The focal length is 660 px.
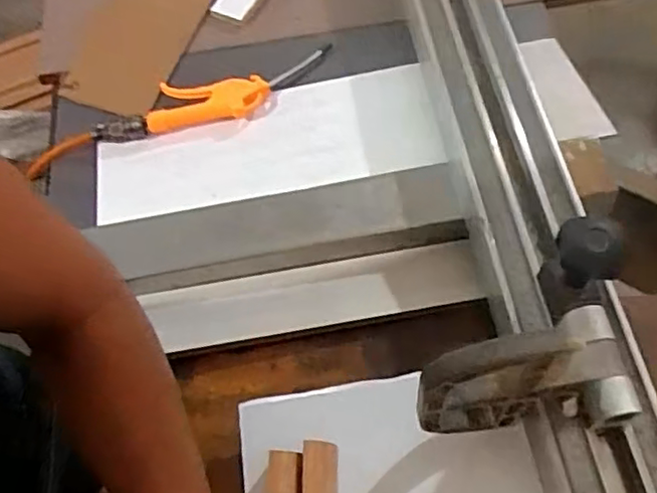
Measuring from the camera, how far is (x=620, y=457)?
0.462 metres

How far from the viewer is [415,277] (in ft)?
2.096

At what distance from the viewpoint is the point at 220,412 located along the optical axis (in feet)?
1.981

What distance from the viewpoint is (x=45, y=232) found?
36.9cm

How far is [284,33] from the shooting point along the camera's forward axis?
0.833 metres

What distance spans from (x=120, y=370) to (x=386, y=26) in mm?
562

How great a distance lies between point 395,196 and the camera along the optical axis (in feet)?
2.136

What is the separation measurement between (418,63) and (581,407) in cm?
43.3

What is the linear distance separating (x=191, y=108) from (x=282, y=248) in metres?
0.210

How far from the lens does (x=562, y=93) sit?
74.4cm

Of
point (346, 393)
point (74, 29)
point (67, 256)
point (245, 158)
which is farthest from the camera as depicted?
point (74, 29)

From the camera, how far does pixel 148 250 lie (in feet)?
2.058

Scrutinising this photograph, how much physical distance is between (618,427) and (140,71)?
2.934ft

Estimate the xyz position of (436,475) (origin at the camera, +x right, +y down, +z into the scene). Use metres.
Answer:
(0.087, 0.183, 0.528)

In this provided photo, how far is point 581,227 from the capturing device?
44.6cm

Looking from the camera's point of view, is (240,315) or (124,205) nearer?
(240,315)

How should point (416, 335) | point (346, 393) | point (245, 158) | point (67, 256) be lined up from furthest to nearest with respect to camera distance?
1. point (245, 158)
2. point (416, 335)
3. point (346, 393)
4. point (67, 256)

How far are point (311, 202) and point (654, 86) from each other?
1.478m

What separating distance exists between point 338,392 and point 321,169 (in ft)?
0.800

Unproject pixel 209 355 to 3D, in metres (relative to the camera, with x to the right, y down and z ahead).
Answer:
(-0.112, 0.103, 0.621)

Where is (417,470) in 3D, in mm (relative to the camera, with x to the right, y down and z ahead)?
(72, 181, 533)

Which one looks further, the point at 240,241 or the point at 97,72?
the point at 97,72

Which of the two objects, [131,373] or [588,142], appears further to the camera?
[588,142]
